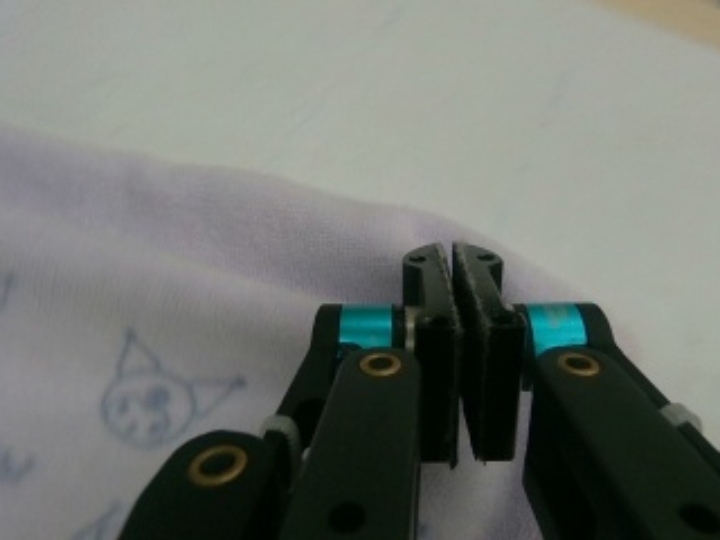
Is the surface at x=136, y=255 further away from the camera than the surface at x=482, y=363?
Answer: yes
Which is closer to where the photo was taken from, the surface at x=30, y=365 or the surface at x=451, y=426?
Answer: the surface at x=451, y=426
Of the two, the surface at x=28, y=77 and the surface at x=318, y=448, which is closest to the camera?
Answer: the surface at x=318, y=448
